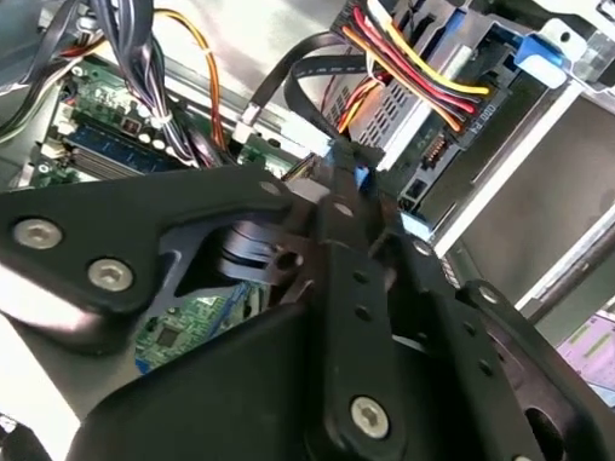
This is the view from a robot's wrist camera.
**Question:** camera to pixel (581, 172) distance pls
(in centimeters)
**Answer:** 21.9 cm.

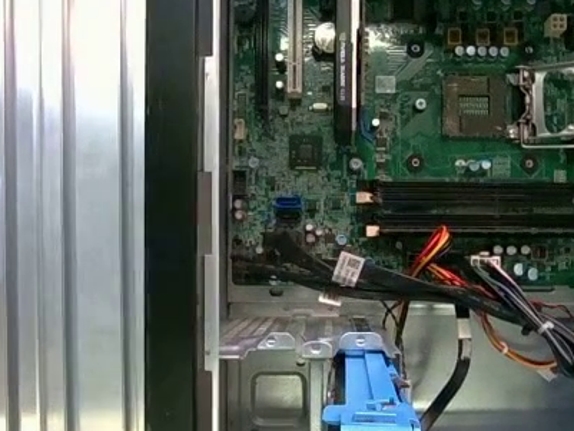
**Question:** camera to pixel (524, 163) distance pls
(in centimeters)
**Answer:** 36.2 cm.

